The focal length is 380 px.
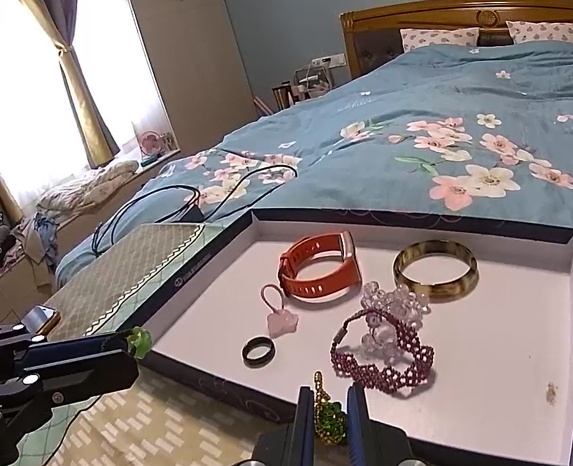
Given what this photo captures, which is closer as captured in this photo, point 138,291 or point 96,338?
point 96,338

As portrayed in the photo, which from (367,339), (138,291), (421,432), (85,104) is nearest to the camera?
(421,432)

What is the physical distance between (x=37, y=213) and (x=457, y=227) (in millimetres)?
2277

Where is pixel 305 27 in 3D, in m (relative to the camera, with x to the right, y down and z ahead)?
(0.095, -1.465, 2.424)

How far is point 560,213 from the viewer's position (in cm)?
40.2

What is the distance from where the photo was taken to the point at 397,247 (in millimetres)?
305

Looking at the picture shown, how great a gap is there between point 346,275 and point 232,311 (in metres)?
0.10

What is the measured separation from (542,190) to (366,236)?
0.34 meters

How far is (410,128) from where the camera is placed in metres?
0.73

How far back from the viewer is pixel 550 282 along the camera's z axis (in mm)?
219

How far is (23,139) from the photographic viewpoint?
78.79 inches

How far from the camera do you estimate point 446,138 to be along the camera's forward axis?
66.5 cm

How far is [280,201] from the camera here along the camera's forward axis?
60.9 cm

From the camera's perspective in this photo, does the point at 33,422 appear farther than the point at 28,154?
No

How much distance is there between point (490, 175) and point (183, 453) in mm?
543

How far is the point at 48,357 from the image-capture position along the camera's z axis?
15.2 centimetres

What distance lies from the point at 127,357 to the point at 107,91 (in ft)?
8.98

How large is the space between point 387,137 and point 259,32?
2417mm

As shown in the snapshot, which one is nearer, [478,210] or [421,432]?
[421,432]

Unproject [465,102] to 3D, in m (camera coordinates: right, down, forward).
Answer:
(0.449, -0.361, 0.886)

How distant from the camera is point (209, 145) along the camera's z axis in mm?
2726

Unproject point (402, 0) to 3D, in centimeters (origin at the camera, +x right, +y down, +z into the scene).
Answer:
(64.0, -146.1, 195.6)

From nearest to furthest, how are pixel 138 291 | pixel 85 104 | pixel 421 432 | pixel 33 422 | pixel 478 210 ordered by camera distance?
1. pixel 33 422
2. pixel 421 432
3. pixel 138 291
4. pixel 478 210
5. pixel 85 104
